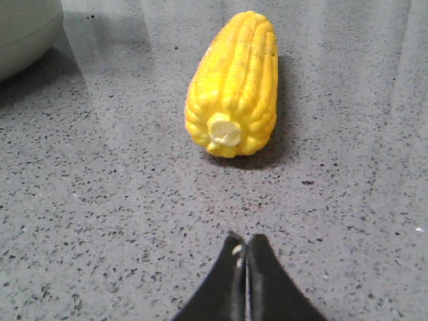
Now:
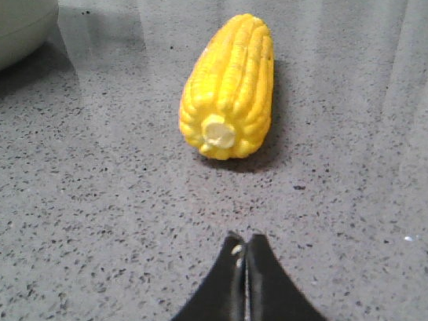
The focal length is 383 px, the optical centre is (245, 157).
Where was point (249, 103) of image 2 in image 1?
[254, 100]
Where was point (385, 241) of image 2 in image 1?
[397, 233]
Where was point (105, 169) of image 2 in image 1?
[114, 171]
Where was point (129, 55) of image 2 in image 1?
[135, 57]
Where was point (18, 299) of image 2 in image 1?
[33, 301]
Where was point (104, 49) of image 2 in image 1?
[110, 53]
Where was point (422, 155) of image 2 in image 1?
out of view
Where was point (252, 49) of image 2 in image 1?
[255, 46]
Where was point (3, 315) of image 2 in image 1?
[19, 317]
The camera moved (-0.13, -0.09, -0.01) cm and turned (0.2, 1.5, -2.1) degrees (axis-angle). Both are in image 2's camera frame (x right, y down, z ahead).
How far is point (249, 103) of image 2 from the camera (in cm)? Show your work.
Same point in image 1: (254, 100)
Lens distortion: small
Corrected for the turn = (254, 100) rotated by (-0.2, -1.5, 2.1) degrees = (246, 102)
Shift in x = 246 − 249 = -3 px, too small to triangulate
Estimated depth ≈ 19.7 cm
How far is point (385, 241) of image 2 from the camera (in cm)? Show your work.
Same point in image 1: (397, 233)
Lens distortion: small
Corrected for the turn = (397, 233) rotated by (-0.2, -1.5, 2.1) degrees = (383, 239)
Shift in x = 383 − 385 = -2 px, too small to triangulate
Estimated depth ≈ 17.8 cm
